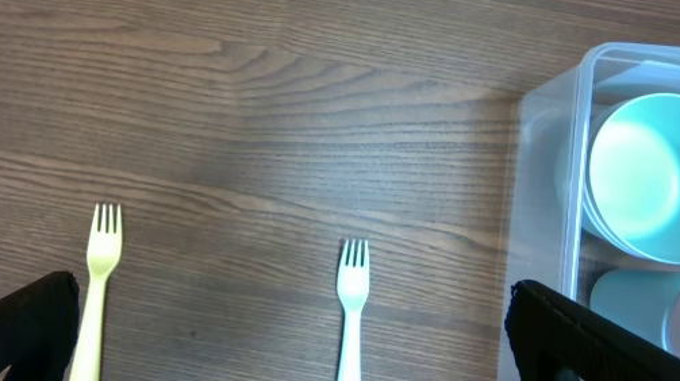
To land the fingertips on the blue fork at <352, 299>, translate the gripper 4.4 centimeters to the right, 19.2 centimeters down and 18.3 centimeters forward.
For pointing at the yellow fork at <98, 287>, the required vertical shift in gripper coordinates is down.
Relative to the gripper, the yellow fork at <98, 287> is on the left.
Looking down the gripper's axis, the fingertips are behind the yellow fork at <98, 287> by 18.2 centimeters.
